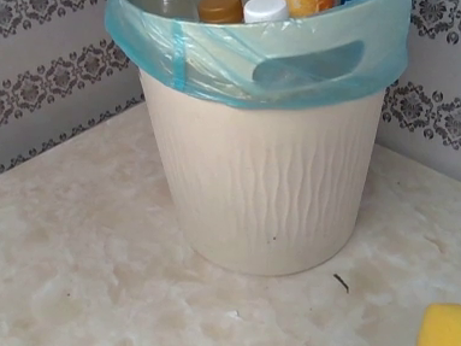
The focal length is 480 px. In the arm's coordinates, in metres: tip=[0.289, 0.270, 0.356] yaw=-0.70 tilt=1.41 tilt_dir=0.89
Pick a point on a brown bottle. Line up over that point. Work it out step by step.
Brown bottle: at (218, 7)
Where the gripper would land: below the image
Error right in the image ≈ 0.022 m
Error up in the image ≈ 0.354 m
Image right, in the arm's axes = (cos(yaw), sin(yaw)) = (cos(-0.70), sin(-0.70)) = (0.765, -0.644)
Image up, in the arm's axes = (-sin(yaw), cos(yaw)) = (0.644, 0.765)
Move = error right × image right + error up × image up = 0.022 × (0.765, -0.644) + 0.354 × (0.644, 0.765) = (0.245, 0.257) m
Target = tip + move = (0.289, 0.270) + (0.245, 0.257) = (0.534, 0.527) m
Distance to move = √(0.245² + 0.257²) = 0.355 m
Lined up before the move (within 0.02 m)? 0.355 ≥ 0.02, so no
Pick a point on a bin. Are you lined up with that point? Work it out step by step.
Bin: at (264, 110)
Where the gripper would land: below the image
Error right in the image ≈ 0.048 m
Error up in the image ≈ 0.259 m
Image right, in the arm's axes = (cos(yaw), sin(yaw)) = (cos(-0.70), sin(-0.70)) = (0.765, -0.644)
Image up, in the arm's axes = (-sin(yaw), cos(yaw)) = (0.644, 0.765)
Move = error right × image right + error up × image up = 0.048 × (0.765, -0.644) + 0.259 × (0.644, 0.765) = (0.204, 0.167) m
Target = tip + move = (0.289, 0.270) + (0.204, 0.167) = (0.493, 0.437) m
Distance to move = √(0.204² + 0.167²) = 0.264 m
Lined up (within 0.02 m)? 0.264 ≥ 0.02, so no
